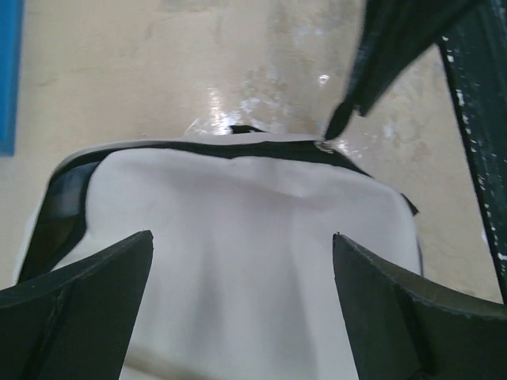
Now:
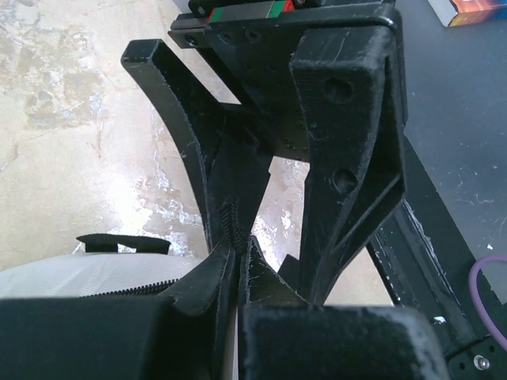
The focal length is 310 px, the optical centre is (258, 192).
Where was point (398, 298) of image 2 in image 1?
[492, 229]
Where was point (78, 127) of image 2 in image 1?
[201, 12]
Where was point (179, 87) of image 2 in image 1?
moved
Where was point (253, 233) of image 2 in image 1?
[351, 136]
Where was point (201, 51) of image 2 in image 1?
moved
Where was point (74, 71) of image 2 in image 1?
out of view
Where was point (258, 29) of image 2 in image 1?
moved
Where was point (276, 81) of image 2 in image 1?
out of view
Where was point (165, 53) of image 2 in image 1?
moved
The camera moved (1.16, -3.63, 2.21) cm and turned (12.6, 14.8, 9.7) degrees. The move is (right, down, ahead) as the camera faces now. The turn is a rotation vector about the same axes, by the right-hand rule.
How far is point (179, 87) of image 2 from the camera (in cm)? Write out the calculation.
Match in image 1: it moved, so can't triangulate
Depth by eye ≈ 12.2 cm
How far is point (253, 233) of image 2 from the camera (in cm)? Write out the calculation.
Match in image 1: (351, 136)
Lens distortion: small
Corrected for the turn = (351, 136) rotated by (-12.6, -14.8, -9.7) degrees = (263, 198)
Disparity in y = 198 − 233 = -35 px
Pixels from centre = 198 − 192 = 6 px
Depth = (focal length × move down − pixels from centre × move ahead) ÷ disparity = (310 × (-3.63) − 6 × 2.21) ÷ (-35) = (-1125.3 − 13.26) ÷ (-35) = -1138.56 ÷ (-35) = 32.5 cm
